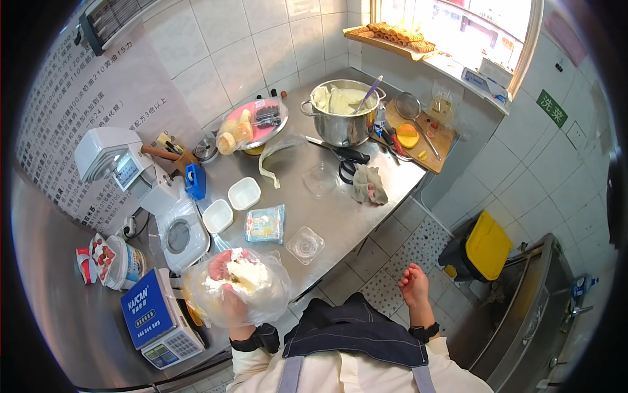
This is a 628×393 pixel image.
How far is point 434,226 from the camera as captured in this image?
4.437ft

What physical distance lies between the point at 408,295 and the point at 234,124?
2.465ft

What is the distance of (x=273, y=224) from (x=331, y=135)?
37.1 centimetres

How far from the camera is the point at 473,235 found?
856 millimetres

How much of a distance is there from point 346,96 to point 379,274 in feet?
3.575

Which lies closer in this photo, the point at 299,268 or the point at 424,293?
the point at 424,293

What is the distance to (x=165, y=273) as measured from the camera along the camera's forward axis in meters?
0.529

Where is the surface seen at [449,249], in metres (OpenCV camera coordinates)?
(0.966, 0.378, 1.212)

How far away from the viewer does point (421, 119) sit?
0.799m

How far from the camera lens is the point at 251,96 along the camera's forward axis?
85.1cm

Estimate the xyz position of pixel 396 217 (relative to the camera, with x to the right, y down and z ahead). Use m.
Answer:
(0.573, 0.142, 1.388)

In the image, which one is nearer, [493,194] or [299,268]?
[299,268]

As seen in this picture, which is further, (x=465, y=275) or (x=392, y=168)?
(x=465, y=275)

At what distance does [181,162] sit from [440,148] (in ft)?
3.579

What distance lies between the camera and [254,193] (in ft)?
2.251

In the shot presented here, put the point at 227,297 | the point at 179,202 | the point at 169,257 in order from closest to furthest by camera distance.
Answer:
1. the point at 227,297
2. the point at 169,257
3. the point at 179,202

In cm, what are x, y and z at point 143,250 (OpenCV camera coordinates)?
(-84.1, 25.3, 67.1)

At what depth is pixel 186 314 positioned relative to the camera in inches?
18.92

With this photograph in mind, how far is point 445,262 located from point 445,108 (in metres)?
1.048

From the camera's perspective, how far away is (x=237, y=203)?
2.238 feet

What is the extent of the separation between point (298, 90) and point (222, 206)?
776mm

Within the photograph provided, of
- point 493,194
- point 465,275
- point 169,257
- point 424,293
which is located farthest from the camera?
point 465,275

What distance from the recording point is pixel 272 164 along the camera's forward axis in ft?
2.606
